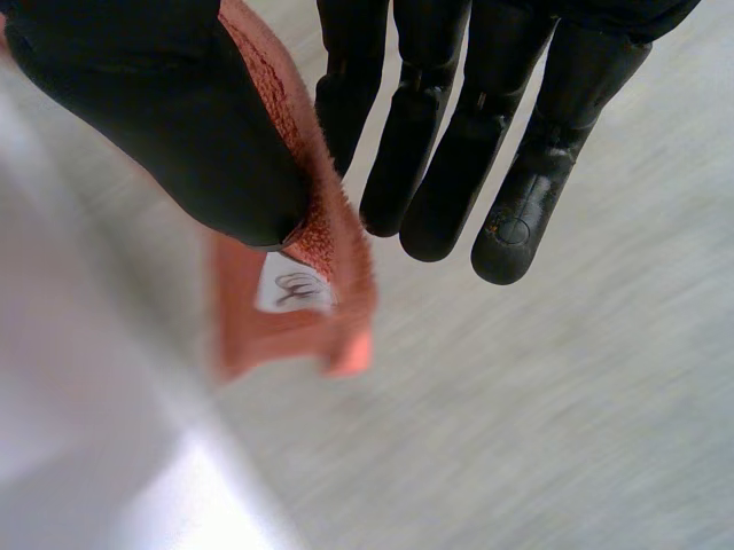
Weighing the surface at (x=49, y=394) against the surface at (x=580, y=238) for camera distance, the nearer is the surface at (x=49, y=394).
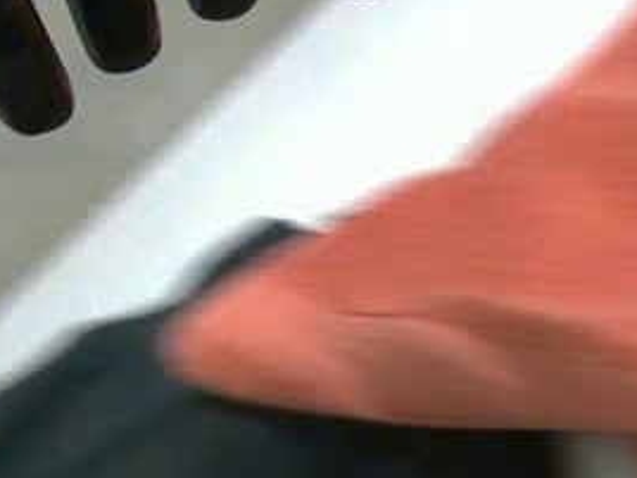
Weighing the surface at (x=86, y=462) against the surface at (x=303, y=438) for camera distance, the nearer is the surface at (x=303, y=438).
